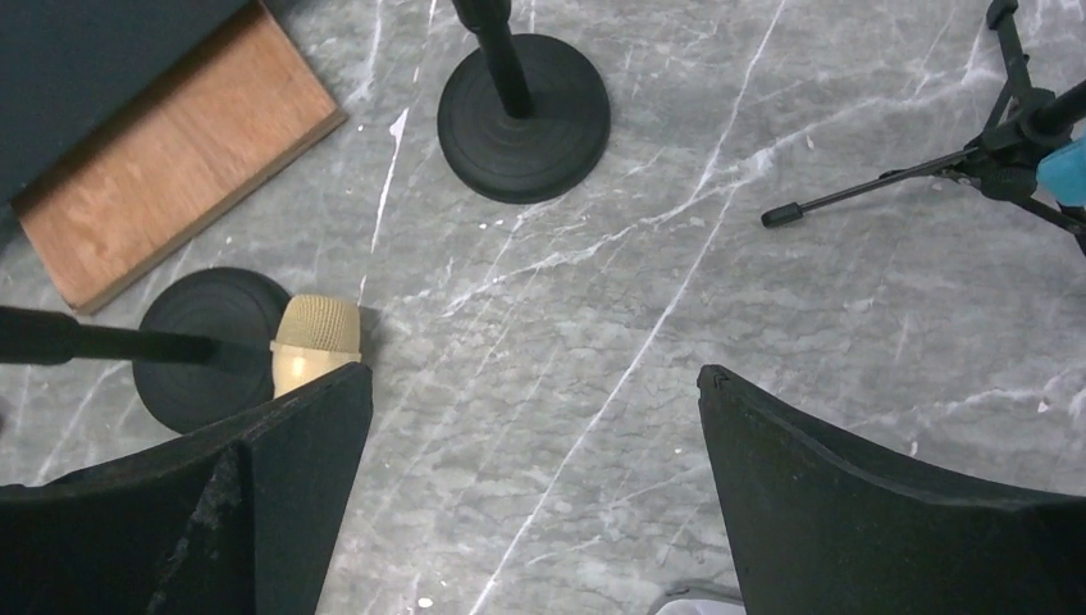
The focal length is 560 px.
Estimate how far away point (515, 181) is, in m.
0.34
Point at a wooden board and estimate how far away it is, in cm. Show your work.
Pixel: (236, 112)
Opposite edges: (42, 258), (301, 59)
Size in pixels = sqrt((301 - 42)^2 + (258 - 59)^2) = 327 px
Real size: about 21.8 cm
Depth = focal length * real size / size in pixels = 560 * 21.8 / 327 = 37.3 cm
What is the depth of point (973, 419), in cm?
30.5
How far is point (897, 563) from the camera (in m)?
0.06
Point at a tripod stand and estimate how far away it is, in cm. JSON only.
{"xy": [1031, 121], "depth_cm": 25.7}
